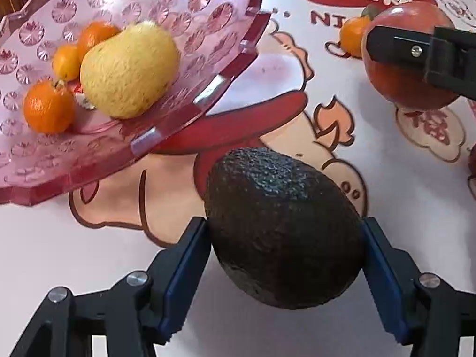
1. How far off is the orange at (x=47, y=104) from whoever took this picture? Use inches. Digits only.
6.0
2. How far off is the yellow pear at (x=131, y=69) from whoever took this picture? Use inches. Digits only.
6.1
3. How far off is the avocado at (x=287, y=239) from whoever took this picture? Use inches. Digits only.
3.4
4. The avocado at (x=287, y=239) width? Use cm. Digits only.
5.5
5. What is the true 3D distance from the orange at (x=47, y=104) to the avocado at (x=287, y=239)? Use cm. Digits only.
18.8
